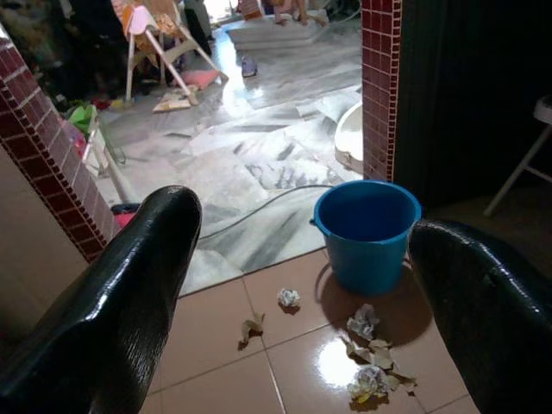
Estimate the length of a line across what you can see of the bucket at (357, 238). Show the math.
Real span ≈ 32.3 cm
Edges: (342, 285), (378, 181)
Apparent span = √((378 - 342)² + (285 - 181)²) = 110 px
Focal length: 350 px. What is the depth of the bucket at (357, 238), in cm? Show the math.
Distance = focal length × real span / apparent span = 350 × 32.3 / 110 = 102.8 cm
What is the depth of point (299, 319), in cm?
100.1
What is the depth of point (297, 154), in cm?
166.9
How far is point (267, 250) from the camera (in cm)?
121.9
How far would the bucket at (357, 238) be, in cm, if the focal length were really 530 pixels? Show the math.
Distance = focal length × real span / apparent span = 530 × 32.3 / 110 = 155.6 cm
